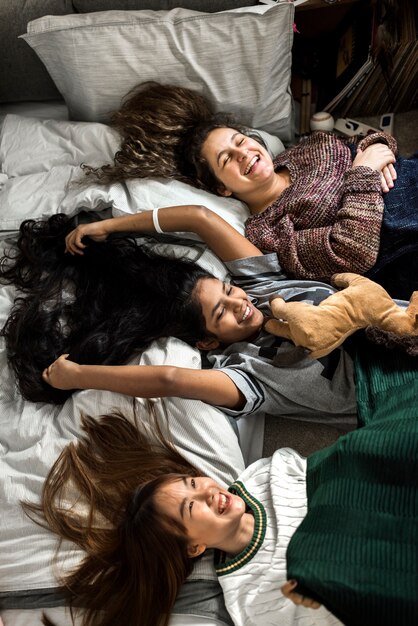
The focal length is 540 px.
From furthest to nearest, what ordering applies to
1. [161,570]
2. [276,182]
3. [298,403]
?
1. [276,182]
2. [298,403]
3. [161,570]

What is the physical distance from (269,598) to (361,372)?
507 millimetres

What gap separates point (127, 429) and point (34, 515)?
10.9 inches

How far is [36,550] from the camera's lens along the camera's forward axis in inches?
46.8

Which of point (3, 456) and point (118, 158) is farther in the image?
point (118, 158)

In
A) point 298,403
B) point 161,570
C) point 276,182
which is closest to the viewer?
point 161,570

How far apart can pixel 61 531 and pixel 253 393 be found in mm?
521

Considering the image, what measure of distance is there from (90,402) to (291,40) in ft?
3.83

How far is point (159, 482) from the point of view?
1.09 meters

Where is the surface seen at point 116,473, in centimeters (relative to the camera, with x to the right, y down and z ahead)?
(-21, 36, 121)

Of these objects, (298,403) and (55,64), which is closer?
(298,403)

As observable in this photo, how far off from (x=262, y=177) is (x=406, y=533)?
1010 mm

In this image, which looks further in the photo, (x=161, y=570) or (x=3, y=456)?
(x=3, y=456)

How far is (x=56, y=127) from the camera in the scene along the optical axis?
5.78 ft

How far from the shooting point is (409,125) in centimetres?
190

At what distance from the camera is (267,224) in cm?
152

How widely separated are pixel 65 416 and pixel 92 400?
8cm

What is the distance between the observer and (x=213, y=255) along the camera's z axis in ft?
4.91

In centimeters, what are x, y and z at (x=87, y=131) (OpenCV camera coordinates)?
(-39, -58, 171)

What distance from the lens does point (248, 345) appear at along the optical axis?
4.41ft

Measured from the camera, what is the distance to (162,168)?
160 cm

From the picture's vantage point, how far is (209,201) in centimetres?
155

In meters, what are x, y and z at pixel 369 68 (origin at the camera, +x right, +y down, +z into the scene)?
(0.52, -0.79, 1.74)
